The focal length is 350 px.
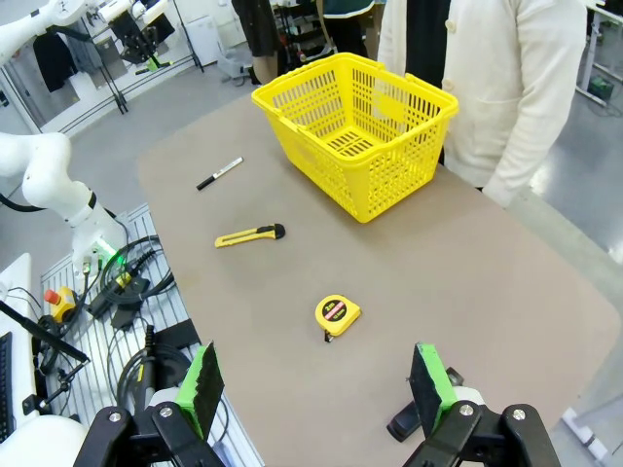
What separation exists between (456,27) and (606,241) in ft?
5.46

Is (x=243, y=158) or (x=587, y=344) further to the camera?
(x=243, y=158)

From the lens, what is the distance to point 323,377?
1.624ft

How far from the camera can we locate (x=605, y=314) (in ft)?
1.43

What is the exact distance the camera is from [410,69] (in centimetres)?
74.4

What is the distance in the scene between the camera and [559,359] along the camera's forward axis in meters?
0.42

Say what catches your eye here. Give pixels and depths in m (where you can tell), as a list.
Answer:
- tape measure [338, 313]: 0.531 m
- stapler [414, 421]

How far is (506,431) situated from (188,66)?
15.098 ft

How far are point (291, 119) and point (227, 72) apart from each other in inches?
115.85

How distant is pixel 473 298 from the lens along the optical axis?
52.1 centimetres

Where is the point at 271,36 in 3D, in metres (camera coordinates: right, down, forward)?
(-0.272, -1.395, 2.112)

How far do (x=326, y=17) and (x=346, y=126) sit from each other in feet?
4.83

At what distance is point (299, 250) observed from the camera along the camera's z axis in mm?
651

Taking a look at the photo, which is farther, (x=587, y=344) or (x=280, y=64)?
(x=280, y=64)

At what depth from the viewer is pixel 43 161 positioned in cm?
64.5

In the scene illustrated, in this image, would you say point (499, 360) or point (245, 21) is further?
point (245, 21)

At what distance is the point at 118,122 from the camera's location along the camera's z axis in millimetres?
3360

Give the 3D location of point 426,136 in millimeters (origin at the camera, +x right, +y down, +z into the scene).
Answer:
(192, -175, 549)
